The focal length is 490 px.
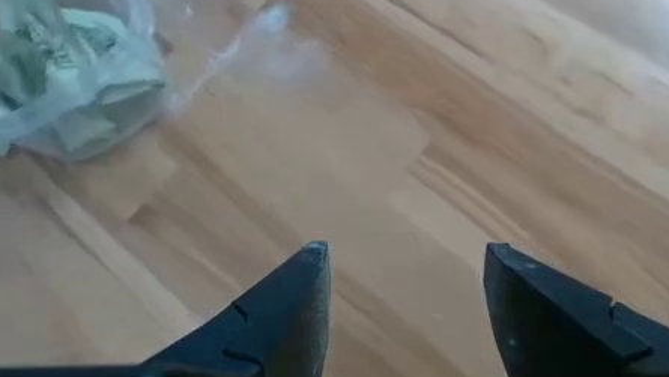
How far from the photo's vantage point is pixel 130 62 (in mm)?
222

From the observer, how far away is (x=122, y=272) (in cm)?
22.1

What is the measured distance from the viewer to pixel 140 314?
21.5 cm

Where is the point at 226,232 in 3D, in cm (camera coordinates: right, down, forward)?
(-4.8, 1.9, 22.2)

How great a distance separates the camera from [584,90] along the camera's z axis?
0.222m

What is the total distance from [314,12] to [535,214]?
14.9 cm

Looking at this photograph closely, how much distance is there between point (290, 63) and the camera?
24.5 centimetres

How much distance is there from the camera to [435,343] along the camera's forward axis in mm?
196

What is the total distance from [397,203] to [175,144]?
0.110 m

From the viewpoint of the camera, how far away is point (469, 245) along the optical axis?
0.678 feet

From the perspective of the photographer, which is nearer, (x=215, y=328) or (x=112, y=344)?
(x=215, y=328)

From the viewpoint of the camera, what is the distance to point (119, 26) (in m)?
0.230

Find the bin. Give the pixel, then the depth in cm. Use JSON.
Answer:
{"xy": [36, 48], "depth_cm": 22.0}

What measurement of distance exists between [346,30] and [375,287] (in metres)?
0.130

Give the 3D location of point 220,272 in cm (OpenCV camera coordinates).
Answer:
(-4.9, 3.6, 21.6)

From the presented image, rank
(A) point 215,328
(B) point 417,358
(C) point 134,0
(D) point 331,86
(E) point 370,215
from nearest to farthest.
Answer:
(A) point 215,328 < (B) point 417,358 < (E) point 370,215 < (D) point 331,86 < (C) point 134,0

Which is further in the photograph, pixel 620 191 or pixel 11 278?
pixel 11 278

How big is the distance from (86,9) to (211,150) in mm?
116
